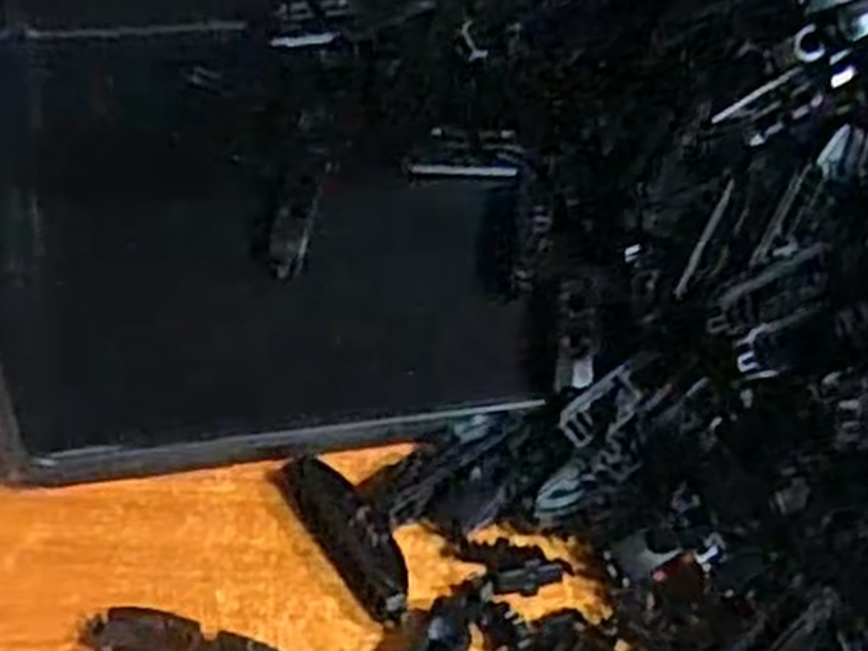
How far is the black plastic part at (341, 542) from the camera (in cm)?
44.2
